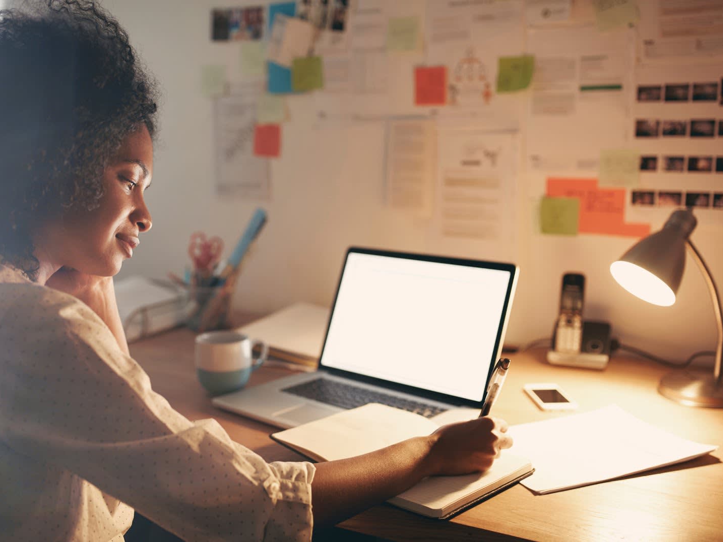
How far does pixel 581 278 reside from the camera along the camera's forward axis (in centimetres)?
130

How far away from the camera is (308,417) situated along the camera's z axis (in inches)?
41.1

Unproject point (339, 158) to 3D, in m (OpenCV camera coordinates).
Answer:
(-0.06, -0.29, 1.61)

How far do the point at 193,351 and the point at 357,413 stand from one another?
1.79 feet

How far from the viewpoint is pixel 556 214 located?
4.56ft

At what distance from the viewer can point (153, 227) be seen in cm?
188

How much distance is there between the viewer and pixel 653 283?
1119mm

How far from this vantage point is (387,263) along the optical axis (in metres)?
1.25

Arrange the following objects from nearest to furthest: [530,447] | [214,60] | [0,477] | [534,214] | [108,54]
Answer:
[0,477] < [108,54] < [530,447] < [534,214] < [214,60]

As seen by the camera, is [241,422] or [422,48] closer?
[241,422]

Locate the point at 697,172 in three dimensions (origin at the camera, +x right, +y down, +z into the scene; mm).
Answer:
(670, -196, 1276)

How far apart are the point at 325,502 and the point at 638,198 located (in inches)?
37.8

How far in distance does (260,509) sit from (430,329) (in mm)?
581

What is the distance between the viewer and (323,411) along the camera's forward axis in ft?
3.52

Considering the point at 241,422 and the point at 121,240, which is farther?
the point at 241,422

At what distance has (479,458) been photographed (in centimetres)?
83

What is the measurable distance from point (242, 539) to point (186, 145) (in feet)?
4.48

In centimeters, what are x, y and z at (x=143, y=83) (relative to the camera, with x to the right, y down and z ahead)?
(-28, -24, 82)

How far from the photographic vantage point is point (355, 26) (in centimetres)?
154

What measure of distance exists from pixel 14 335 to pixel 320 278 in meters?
1.10

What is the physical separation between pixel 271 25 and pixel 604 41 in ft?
2.67

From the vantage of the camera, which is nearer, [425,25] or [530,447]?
[530,447]

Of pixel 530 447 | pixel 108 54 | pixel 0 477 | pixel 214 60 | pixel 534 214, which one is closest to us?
pixel 0 477
